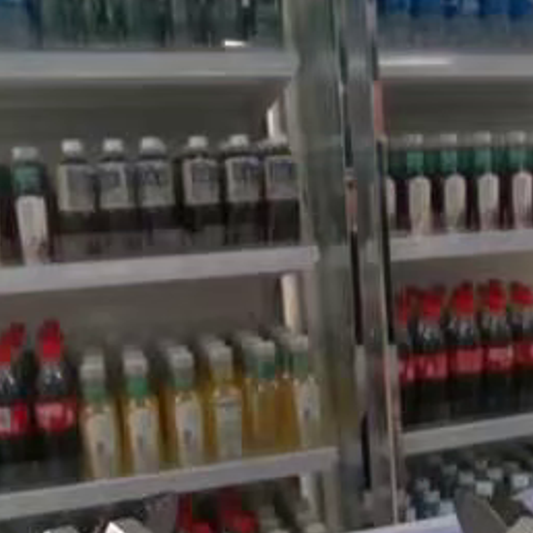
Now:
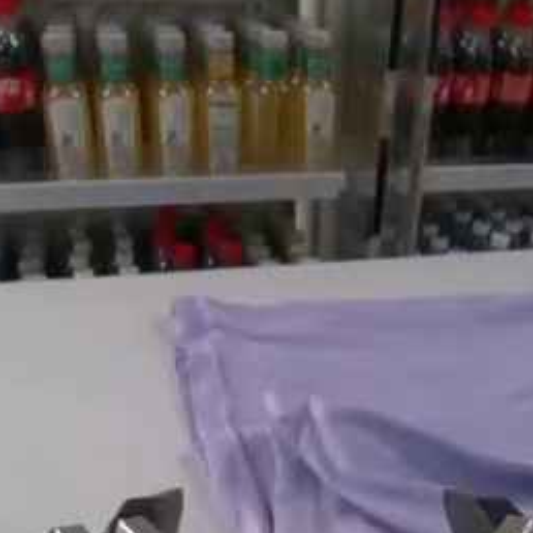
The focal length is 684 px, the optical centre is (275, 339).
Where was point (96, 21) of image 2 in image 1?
[121, 349]
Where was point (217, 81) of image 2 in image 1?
[222, 385]
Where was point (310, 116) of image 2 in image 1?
[301, 404]
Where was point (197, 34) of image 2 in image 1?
[202, 351]
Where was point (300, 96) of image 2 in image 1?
[291, 389]
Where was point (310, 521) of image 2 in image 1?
out of view
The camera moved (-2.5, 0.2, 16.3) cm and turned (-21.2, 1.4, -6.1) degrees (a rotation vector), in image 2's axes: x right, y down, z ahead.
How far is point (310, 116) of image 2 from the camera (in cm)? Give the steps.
Same point in image 1: (301, 404)
Lens distortion: small
Corrected for the turn = (301, 404) rotated by (21.2, -1.4, 6.1) degrees = (291, 148)
Parallax in y = 148 - 116 = 32 px
Pixels from centre = 148 - 339 = -191 px
Depth = (focal length * move down - pixels from centre * move ahead) / parallax = (684 * 0.2 - (-191) * 16.3) / 32 = (136.8 - (-3113.3)) / 32 = 3250.1 / 32 = 101.6 cm
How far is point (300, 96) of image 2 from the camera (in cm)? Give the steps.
Same point in image 1: (291, 389)
Lens distortion: small
Corrected for the turn = (291, 389) rotated by (21.2, -1.4, 6.1) degrees = (283, 131)
Parallax in y = 131 - 96 = 35 px
Pixels from centre = 131 - 339 = -208 px
Depth = (focal length * move down - pixels from centre * move ahead) / parallax = (684 * 0.2 - (-208) * 16.3) / 35 = (136.8 - (-3390.4)) / 35 = 3527.2 / 35 = 100.8 cm
